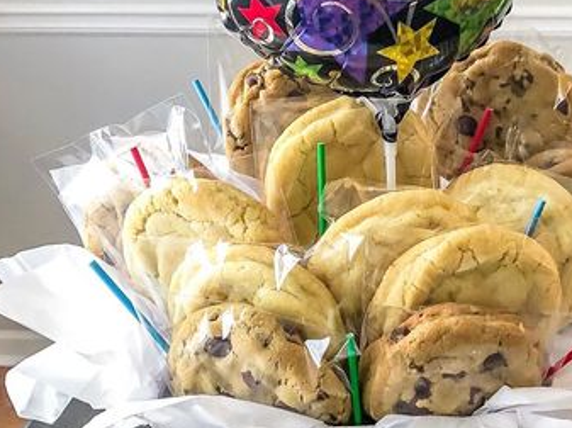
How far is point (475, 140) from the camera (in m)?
0.851
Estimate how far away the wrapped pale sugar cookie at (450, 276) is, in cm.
61.2
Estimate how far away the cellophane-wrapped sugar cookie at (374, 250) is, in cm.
65.1
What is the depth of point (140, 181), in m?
0.765
